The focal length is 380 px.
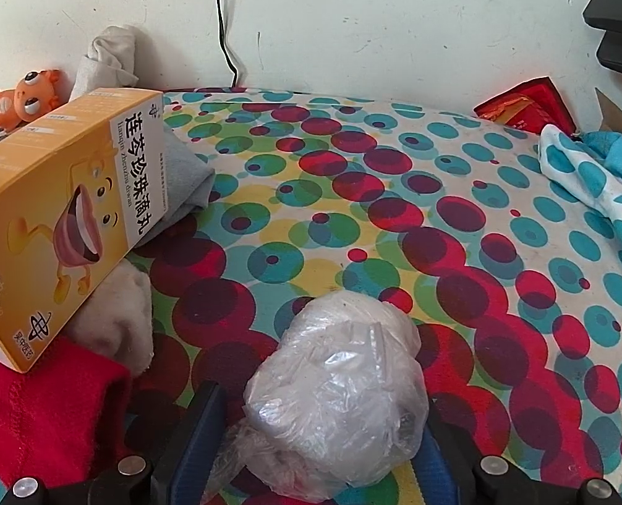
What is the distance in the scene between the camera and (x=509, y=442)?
10.8 cm

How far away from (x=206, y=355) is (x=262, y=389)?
0.046 meters

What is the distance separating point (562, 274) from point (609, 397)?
70mm

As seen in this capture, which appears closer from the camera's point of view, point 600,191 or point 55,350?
point 55,350

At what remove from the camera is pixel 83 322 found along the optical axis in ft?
0.334

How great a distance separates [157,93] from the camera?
0.366 feet

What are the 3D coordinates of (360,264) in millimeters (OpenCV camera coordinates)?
(22, 5, 167)

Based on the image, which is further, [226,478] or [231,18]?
[231,18]

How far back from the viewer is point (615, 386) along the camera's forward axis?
4.71 inches

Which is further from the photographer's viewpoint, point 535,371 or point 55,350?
point 535,371

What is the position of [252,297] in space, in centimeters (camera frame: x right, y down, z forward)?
(-2.4, 1.8, 15.4)

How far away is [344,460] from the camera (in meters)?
0.084

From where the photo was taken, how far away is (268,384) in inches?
3.82

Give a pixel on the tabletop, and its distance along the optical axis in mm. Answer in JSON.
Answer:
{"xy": [499, 278], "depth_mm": 162}

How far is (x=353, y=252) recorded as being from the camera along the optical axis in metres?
0.172

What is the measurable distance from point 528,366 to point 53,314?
0.168m

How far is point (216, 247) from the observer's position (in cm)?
17.4
